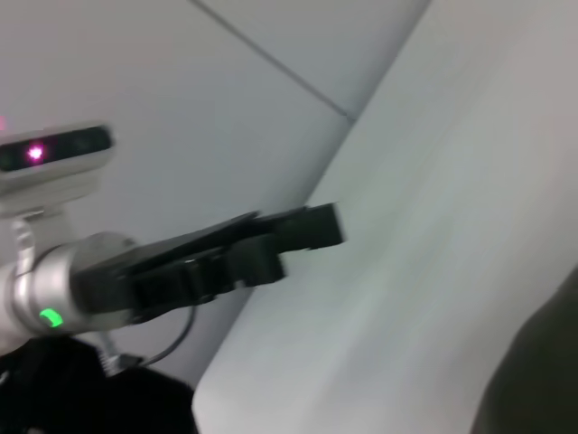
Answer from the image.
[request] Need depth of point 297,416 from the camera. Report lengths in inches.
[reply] 18.7
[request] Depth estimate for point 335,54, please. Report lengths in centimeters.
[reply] 67.6
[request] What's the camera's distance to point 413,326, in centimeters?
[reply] 40.5
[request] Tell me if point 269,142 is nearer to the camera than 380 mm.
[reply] no
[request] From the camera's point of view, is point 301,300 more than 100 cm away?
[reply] no
